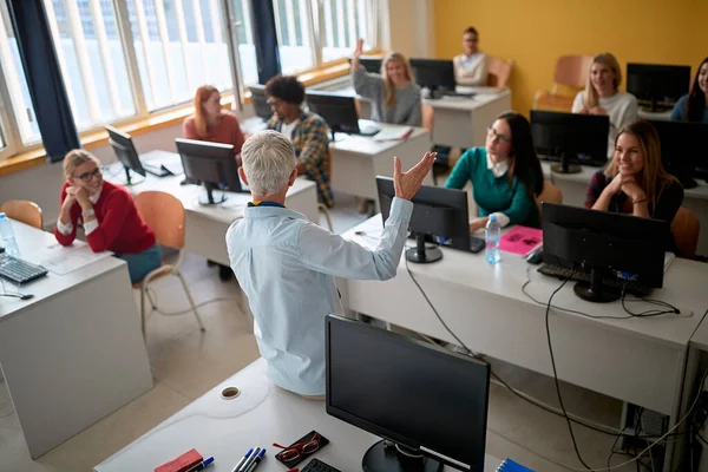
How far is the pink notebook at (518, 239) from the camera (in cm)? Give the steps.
Edges: (499, 240), (542, 240)
Real size ≈ 20.7 cm
Size in the image = 542 - 499 = 43 px
Focal length ≈ 650 px
Distance from the camera = focal length * real size / size in the image = 650 * 20.7 / 43 = 312.9 cm
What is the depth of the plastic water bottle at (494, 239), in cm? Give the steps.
Edges: (493, 214), (492, 263)
Real size ≈ 23.4 cm
Size in the image = sqrt((493 - 492)^2 + (263 - 214)^2) = 49 px
Distance from the camera = focal length * real size / size in the image = 650 * 23.4 / 49 = 310.4 cm
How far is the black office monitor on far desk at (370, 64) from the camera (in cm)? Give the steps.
Edges: (359, 62), (382, 62)
Real size ≈ 22.7 cm
Size in the image = 382 - 359 = 23 px
Distance from the camera = focal length * real size / size in the image = 650 * 22.7 / 23 = 641.5 cm
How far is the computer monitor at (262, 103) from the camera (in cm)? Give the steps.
Edges: (255, 84), (266, 121)
Real size ≈ 33.1 cm
Size in the image = sqrt((266 - 255)^2 + (121 - 84)^2) = 39 px
Distance from the camera = focal length * real size / size in the image = 650 * 33.1 / 39 = 551.7 cm
